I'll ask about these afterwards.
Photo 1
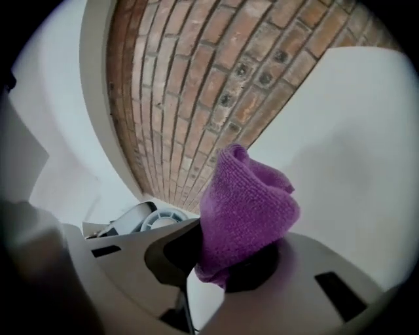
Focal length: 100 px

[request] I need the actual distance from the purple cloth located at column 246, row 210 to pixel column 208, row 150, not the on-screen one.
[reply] 36.6 cm.
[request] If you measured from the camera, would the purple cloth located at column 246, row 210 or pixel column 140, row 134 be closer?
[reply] The purple cloth located at column 246, row 210.
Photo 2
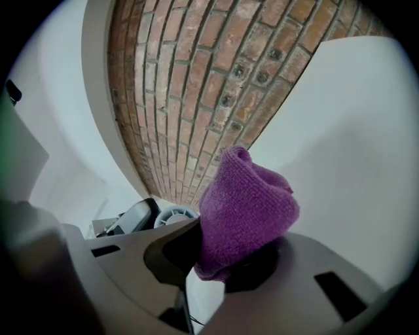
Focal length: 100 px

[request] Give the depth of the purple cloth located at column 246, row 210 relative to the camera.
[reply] 6.2 cm.
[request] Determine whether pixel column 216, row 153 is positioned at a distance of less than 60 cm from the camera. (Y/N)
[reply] Y.
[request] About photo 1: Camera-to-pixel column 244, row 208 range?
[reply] 6.5 cm.
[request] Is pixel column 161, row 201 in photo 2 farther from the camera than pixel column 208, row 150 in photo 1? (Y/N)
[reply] Y.
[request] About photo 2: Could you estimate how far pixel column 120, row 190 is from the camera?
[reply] 75.5 cm.
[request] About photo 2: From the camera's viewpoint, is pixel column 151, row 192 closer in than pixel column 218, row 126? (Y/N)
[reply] N.
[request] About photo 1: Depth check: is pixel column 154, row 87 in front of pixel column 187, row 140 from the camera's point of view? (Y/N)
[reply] Y.
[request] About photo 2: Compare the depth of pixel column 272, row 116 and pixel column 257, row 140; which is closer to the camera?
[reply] Pixel column 272, row 116.
